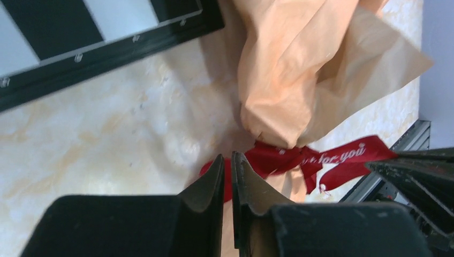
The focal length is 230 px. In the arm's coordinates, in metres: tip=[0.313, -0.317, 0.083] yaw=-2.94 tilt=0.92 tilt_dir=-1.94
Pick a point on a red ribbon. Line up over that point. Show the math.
Red ribbon: at (271, 160)
Where the gripper would land: (187, 142)
Error right in the image ≈ 0.049 m
Error up in the image ≈ -0.011 m
Image right, in the arm's axes = (cos(yaw), sin(yaw)) = (cos(-2.94), sin(-2.94)) = (-0.980, -0.200)
Image up, in the arm's axes = (-sin(yaw), cos(yaw)) = (0.200, -0.980)
Move = error right * image right + error up * image up = 0.049 * (-0.980, -0.200) + (-0.011) * (0.200, -0.980) = (-0.050, 0.001) m
Target = tip + move = (0.313, -0.317) + (-0.050, 0.001) = (0.263, -0.316) m
Length of the move = sqrt((-0.050)^2 + 0.001^2) = 0.050 m
Already lined up (within 0.02 m)? 0.050 >= 0.02, so no
